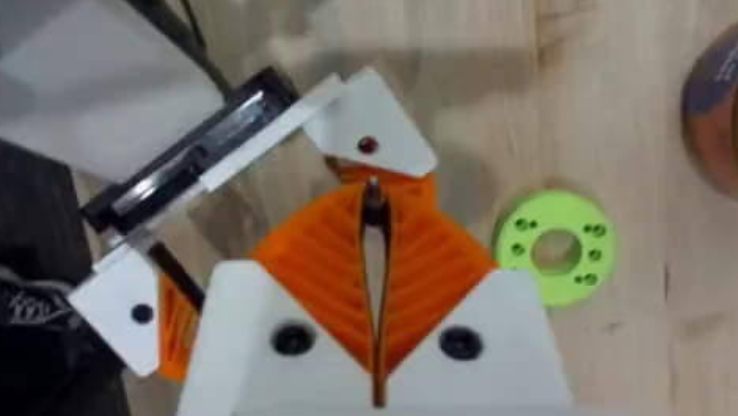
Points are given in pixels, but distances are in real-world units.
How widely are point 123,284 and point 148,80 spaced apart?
119 mm

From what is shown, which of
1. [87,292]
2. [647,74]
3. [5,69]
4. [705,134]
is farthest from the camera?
[647,74]

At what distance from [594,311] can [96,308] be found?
1.193 feet

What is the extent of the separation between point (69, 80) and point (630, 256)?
0.412 meters

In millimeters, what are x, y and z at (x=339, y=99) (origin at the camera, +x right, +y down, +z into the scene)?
(-13, -50, 262)

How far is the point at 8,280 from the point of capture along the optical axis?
137.0cm

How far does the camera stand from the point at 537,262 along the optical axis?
0.455 m

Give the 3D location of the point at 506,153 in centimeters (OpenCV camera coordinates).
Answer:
(10.5, -4.2, 43.9)

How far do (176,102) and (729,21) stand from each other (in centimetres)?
39.4

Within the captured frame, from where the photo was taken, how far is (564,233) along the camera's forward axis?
448 millimetres

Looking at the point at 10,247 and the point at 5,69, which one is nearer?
the point at 5,69

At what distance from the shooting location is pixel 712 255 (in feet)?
1.476

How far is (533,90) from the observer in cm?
42.8

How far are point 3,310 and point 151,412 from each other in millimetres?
1027

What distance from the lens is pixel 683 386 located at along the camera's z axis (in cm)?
47.5

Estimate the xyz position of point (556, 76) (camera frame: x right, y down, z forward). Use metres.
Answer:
(0.139, -0.098, 0.425)

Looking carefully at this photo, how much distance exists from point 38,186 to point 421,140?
4.631 ft

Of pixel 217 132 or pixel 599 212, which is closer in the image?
pixel 217 132

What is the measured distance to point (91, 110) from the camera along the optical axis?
0.198 m

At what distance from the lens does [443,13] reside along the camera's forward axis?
16.46 inches

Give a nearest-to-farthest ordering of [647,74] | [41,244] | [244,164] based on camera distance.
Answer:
[244,164] → [647,74] → [41,244]

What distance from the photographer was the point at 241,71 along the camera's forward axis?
1.420 ft
